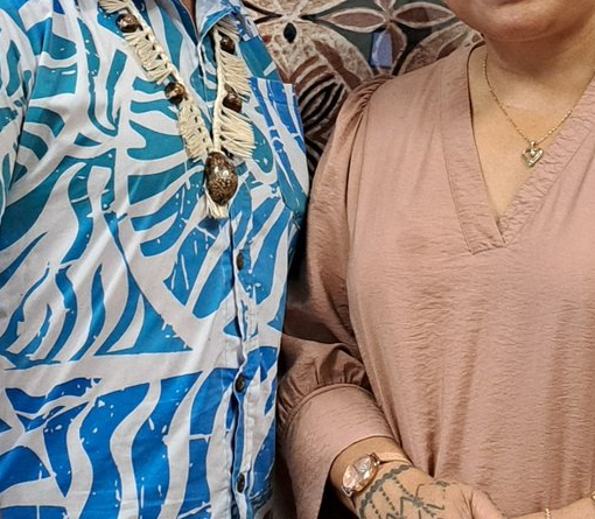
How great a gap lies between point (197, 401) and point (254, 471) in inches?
5.0

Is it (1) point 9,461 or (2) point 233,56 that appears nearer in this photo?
(1) point 9,461

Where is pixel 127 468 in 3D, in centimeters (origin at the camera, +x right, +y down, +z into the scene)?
(-17, 21, 112)

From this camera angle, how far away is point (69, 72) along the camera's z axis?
1074 mm

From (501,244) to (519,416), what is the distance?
0.59 feet

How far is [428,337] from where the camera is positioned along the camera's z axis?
119cm

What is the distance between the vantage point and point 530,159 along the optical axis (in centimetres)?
120

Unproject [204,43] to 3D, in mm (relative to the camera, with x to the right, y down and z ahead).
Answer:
(-109, -254, 1264)

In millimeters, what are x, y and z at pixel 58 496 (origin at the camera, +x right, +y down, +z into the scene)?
(-232, 229, 1105)

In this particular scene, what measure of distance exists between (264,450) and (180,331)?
0.19 metres

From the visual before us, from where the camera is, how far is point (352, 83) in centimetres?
153

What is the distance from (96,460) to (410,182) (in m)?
0.46

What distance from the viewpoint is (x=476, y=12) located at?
1.20 metres

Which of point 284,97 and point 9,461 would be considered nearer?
point 9,461

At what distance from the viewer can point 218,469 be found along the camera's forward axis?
117 cm

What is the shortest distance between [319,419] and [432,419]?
0.13m

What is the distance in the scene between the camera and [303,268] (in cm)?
135

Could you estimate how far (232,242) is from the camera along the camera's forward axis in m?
1.18

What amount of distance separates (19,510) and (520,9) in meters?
0.73

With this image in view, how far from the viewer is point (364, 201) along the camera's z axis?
1272 millimetres
